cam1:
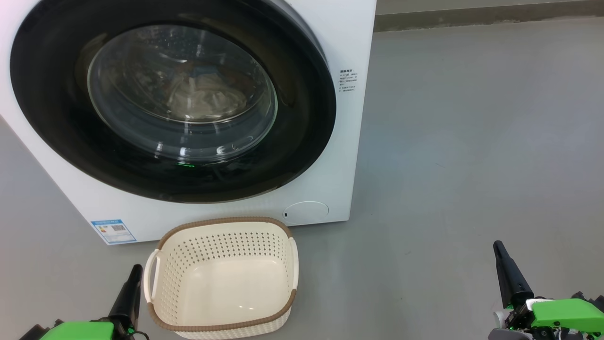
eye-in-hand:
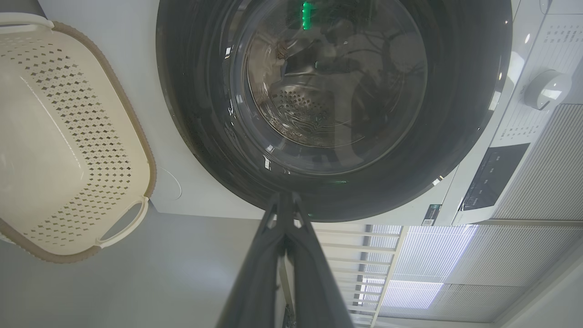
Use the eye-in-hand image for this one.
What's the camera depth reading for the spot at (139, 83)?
36.1 cm.

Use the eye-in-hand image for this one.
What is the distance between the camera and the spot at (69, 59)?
29.7 cm.

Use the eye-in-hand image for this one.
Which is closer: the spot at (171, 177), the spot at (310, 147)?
The spot at (310, 147).

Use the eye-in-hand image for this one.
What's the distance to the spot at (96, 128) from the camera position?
37.3 cm.

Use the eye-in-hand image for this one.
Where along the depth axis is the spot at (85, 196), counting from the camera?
38.7 cm.

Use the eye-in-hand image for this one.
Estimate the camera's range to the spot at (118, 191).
39.4 cm.

